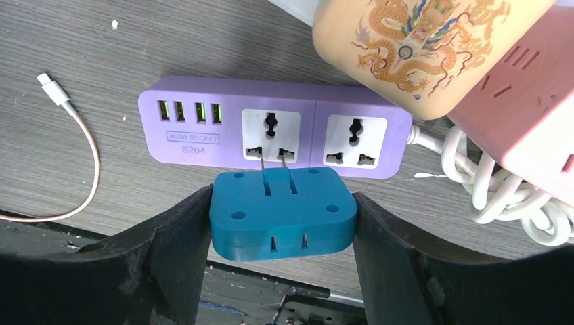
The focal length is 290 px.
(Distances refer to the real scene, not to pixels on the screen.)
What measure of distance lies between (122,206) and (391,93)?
9.57 inches

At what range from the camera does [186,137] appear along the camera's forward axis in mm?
179

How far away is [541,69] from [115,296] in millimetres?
154

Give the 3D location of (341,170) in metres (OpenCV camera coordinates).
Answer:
(0.033, 0.004, 0.186)

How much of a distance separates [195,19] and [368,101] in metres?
0.112

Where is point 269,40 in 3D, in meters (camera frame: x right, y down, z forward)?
(-0.011, -0.074, 0.176)

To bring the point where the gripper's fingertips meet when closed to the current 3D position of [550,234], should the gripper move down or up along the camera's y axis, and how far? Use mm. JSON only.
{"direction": "down", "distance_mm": 30}

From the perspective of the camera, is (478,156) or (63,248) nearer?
(478,156)

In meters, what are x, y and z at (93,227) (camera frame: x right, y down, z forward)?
(-0.181, 0.059, 0.268)

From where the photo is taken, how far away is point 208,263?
11.25 inches

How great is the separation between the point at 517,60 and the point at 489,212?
9.7 cm

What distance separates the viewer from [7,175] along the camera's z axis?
0.243 m

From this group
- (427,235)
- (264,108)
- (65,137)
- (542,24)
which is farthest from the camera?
(65,137)

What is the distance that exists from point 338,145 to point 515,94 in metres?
0.087

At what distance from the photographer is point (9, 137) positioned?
0.223 m

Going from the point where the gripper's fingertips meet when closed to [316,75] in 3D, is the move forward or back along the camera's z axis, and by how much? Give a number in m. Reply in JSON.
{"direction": "forward", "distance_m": 0.036}

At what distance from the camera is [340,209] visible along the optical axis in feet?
0.411

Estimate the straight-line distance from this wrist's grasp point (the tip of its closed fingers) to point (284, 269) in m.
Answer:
0.158

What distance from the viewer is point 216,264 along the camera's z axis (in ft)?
0.940

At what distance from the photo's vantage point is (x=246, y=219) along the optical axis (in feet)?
0.389

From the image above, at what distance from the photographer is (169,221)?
9.9 centimetres

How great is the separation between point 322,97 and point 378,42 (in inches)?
2.95

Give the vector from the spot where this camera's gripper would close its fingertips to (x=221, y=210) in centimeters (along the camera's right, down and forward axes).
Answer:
(-2.5, 0.3, -2.6)

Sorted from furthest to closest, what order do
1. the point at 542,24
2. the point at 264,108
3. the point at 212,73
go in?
1. the point at 212,73
2. the point at 264,108
3. the point at 542,24

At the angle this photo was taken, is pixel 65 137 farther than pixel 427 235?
Yes

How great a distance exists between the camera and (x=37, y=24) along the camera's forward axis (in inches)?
7.05
